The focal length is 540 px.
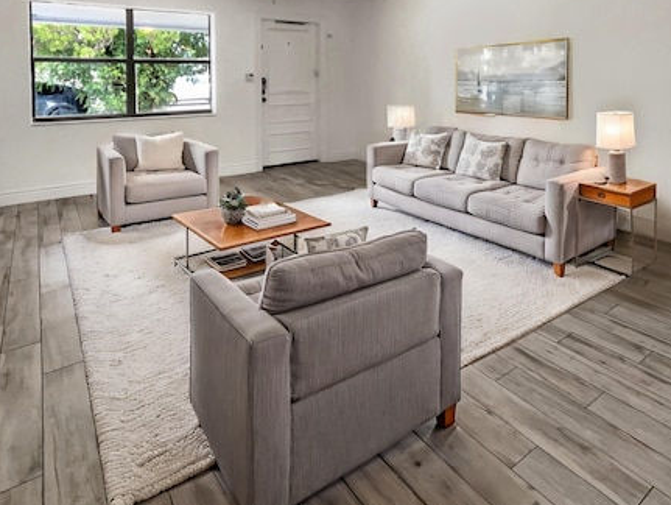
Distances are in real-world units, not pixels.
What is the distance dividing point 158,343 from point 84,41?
4.82 m

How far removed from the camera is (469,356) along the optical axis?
8.94ft

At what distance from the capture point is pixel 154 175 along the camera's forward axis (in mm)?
5208

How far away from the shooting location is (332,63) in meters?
8.09

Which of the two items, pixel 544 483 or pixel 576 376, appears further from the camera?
pixel 576 376

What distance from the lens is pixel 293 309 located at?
1676mm

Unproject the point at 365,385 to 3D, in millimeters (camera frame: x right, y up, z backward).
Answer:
(101, -444, -1823)

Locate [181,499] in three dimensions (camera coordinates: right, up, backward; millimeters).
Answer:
(-511, -822, -1853)

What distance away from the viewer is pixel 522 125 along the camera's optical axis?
5.47 metres

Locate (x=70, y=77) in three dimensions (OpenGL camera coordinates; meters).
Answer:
(-2.99, 1.99, -6.26)

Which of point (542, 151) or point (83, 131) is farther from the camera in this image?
point (83, 131)

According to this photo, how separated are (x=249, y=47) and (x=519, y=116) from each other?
3.75 metres

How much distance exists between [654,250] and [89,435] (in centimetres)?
398

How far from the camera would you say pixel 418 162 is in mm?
5560

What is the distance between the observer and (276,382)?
158 cm

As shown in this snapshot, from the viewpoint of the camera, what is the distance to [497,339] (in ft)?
9.47

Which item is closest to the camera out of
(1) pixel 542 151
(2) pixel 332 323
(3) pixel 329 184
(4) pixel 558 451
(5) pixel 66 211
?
(2) pixel 332 323

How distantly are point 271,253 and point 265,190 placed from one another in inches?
135

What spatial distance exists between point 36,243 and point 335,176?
3736 mm

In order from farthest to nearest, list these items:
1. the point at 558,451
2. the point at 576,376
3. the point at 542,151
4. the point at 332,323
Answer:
the point at 542,151 → the point at 576,376 → the point at 558,451 → the point at 332,323

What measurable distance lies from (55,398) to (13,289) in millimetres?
1578

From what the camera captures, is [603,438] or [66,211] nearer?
[603,438]

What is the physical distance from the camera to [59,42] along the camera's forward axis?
613 cm
